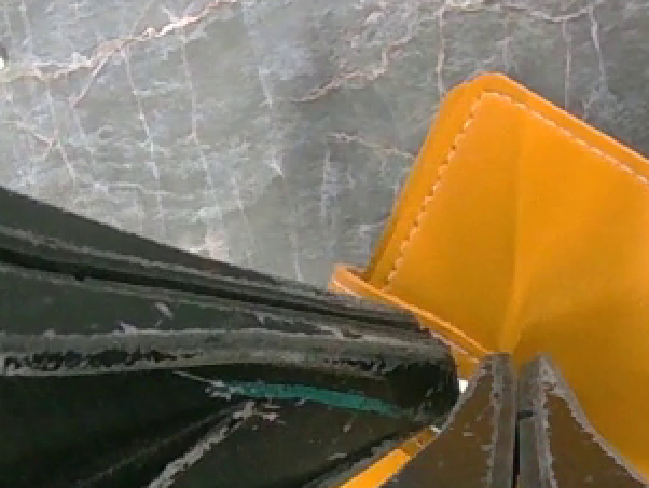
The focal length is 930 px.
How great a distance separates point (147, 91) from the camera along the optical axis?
0.215 m

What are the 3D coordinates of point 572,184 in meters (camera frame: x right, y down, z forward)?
(0.039, -0.009, 0.143)

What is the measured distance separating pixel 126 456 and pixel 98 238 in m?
0.027

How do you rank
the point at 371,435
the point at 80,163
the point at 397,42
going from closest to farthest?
the point at 371,435 → the point at 397,42 → the point at 80,163

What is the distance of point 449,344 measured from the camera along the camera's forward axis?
0.154 metres

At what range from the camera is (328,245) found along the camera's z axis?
188 mm

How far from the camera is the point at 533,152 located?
0.479ft

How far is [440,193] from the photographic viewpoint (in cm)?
15.7

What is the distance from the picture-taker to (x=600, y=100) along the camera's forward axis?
0.157m

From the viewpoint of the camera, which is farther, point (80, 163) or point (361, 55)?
point (80, 163)

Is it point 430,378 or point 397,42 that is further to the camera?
point 397,42

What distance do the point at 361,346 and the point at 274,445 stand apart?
18mm

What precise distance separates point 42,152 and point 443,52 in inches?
4.11

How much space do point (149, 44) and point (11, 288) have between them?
0.398 feet

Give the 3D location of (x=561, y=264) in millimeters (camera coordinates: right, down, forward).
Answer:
(37, 3, 144)

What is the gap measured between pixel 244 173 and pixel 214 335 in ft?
0.292

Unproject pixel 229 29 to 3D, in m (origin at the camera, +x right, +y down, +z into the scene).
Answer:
(-0.018, -0.044, 0.202)

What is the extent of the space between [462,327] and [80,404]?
0.215ft

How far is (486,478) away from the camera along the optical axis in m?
0.092

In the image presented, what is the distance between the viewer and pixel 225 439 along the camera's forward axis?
125mm

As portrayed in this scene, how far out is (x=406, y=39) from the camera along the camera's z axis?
179 mm

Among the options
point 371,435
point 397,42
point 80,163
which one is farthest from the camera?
point 80,163
